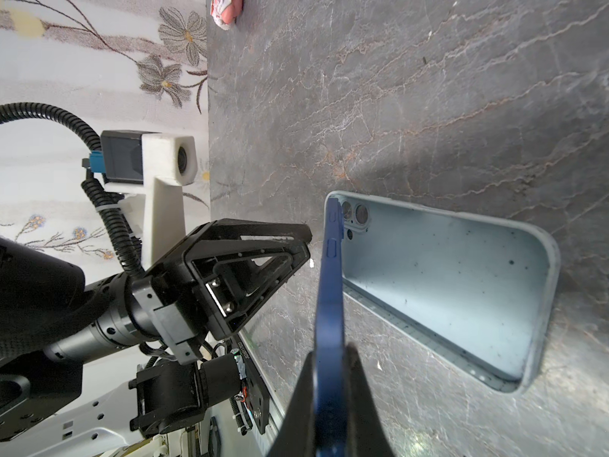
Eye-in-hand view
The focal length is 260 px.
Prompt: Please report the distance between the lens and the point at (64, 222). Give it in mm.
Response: 575 millimetres or so.

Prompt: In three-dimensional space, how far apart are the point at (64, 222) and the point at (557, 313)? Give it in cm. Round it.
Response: I get 75 centimetres.

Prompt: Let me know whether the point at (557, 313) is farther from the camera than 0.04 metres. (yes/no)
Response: yes

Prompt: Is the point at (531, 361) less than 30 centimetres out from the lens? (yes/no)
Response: yes

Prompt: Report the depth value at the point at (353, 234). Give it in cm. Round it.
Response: I'd say 20 centimetres.

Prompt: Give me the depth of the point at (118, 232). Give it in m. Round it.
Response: Depth: 0.19 metres.

